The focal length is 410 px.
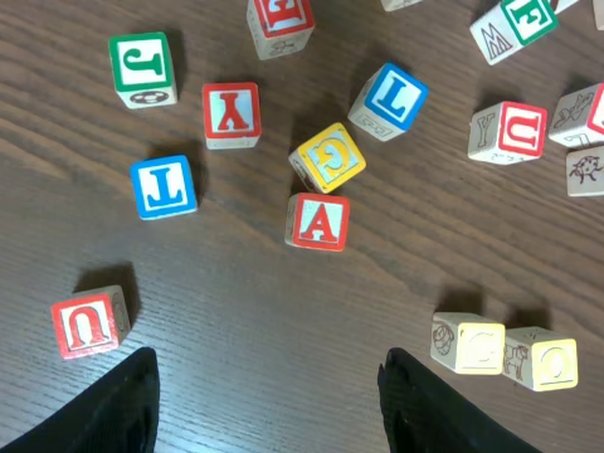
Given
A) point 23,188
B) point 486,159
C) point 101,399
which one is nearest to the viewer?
point 101,399

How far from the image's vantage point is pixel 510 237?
28.7cm

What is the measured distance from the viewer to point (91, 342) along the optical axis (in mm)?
203

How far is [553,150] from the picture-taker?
29.3 cm

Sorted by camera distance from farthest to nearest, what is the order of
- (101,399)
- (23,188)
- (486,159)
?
(486,159) > (23,188) > (101,399)

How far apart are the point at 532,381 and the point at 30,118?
336 millimetres

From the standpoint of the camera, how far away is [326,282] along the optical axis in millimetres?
261

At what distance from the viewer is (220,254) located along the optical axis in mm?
247

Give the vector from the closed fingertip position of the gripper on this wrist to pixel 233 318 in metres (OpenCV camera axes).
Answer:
(-0.033, 0.023, 0.154)

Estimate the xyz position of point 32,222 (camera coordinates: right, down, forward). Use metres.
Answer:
(-0.157, -0.003, 0.224)

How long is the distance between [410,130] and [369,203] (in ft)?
0.182

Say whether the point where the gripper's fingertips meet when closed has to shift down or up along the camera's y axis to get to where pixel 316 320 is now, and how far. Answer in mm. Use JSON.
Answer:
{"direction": "down", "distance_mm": 25}

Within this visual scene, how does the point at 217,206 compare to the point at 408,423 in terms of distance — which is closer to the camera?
the point at 408,423

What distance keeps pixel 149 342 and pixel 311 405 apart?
10.9cm

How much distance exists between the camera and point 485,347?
24.9cm

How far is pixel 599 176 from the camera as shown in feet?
0.888

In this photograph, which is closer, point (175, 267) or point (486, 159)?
point (175, 267)

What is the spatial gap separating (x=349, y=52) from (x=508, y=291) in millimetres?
191

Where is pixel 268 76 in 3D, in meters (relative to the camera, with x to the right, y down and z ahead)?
(-0.021, -0.093, 0.253)

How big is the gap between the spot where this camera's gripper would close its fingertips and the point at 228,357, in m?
0.164

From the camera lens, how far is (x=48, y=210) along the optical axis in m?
0.226

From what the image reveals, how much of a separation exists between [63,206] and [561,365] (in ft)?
1.029

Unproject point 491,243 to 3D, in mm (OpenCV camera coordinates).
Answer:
(126, 11, 284)

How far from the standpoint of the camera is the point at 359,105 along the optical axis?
24.3 centimetres

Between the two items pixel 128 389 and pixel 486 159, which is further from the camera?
pixel 486 159

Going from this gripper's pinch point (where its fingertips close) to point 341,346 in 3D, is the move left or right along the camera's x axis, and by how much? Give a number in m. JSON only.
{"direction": "right", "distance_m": 0.034}

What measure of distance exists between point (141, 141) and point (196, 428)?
17.7cm
